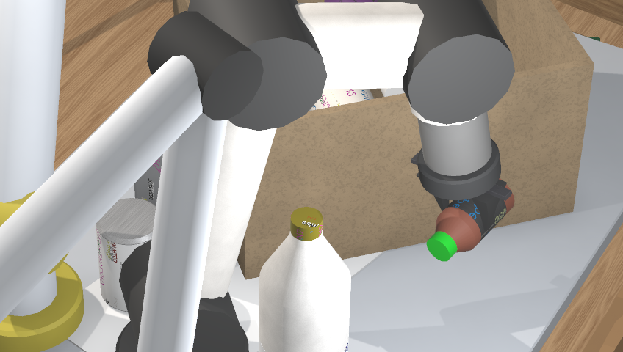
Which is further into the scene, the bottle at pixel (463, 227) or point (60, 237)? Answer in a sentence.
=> Between the bottle at pixel (463, 227) and point (60, 237), the object deeper in the scene is the bottle at pixel (463, 227).
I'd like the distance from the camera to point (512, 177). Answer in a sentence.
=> In camera coordinates, point (512, 177) has a depth of 2.23 m.
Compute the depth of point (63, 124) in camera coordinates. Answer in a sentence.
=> The camera sees point (63, 124) at a depth of 3.82 m.
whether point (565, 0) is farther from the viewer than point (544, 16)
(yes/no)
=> yes
